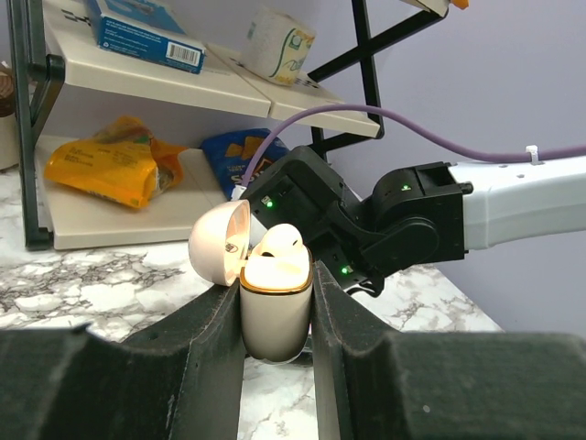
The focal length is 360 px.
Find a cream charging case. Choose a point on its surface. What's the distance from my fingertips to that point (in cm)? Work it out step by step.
Where the fingertips would meet: at (280, 269), depth ≈ 14.9 cm
Cream charging case: at (276, 307), depth ≈ 10.3 cm
Ahead = object depth - fingertip depth = 10.3 - 14.9 = -4.6 cm
Right of the fingertips ≈ 0.1 cm
Down from the fingertips ≈ 0.5 cm
Total distance = √(ahead² + right² + down²) = √((-4.6)² + 0.1² + 0.5²) = 4.6 cm
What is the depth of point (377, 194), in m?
0.29
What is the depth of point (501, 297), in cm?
75.1
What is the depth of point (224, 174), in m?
0.67
